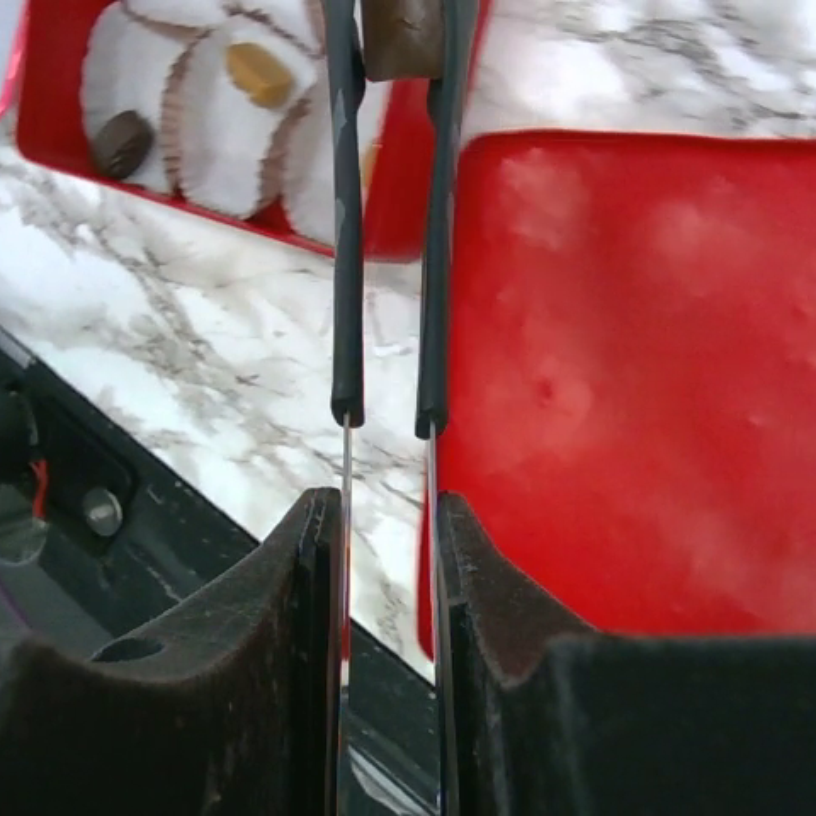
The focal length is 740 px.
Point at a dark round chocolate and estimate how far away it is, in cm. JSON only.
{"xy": [124, 136], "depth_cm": 37.3}
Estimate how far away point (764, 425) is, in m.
0.290
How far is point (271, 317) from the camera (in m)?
0.381
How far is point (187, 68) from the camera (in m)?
0.350
